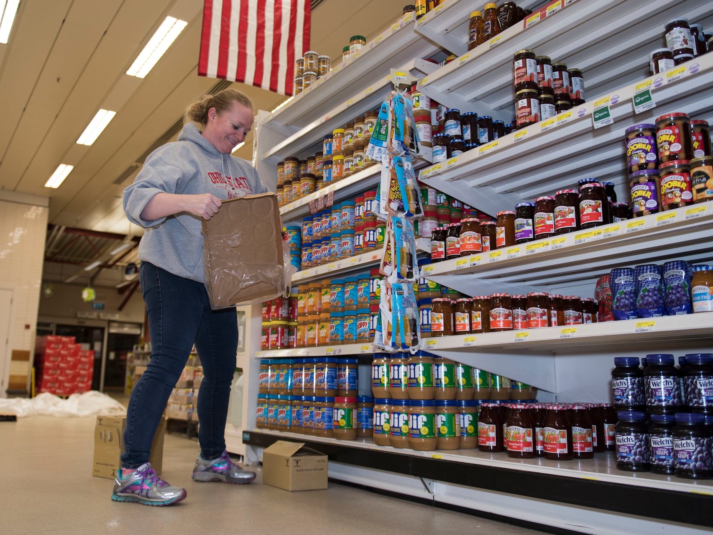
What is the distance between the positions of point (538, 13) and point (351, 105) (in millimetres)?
1281

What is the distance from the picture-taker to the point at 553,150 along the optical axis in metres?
2.36

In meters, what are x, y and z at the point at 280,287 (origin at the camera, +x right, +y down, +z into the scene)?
(-0.35, 0.09, 2.47)

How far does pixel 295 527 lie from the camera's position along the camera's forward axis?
192 cm

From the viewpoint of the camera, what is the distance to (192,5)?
609cm

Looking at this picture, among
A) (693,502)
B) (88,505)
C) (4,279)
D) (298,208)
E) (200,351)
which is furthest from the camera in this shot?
(4,279)

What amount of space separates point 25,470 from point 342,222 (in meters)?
2.33

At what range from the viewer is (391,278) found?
2.53m

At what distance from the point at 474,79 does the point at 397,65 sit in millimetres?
698

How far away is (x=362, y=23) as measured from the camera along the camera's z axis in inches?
256

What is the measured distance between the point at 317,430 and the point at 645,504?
1.91 meters

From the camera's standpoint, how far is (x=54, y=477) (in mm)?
2861

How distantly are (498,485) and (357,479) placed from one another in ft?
3.36

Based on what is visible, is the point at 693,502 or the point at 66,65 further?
the point at 66,65

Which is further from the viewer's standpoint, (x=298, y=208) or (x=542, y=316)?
(x=298, y=208)

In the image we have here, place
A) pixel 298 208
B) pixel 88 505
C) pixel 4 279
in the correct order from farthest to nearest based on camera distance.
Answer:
1. pixel 4 279
2. pixel 298 208
3. pixel 88 505

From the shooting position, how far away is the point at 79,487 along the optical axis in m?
2.60

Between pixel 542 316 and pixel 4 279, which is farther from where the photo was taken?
pixel 4 279

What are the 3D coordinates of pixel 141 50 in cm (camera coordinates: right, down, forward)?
(-281, -284, 700)

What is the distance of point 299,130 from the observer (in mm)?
4254

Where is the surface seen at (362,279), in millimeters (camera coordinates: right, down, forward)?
(36, 69, 3035)

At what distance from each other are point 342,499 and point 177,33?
20.1 ft

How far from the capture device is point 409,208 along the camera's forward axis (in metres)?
2.58
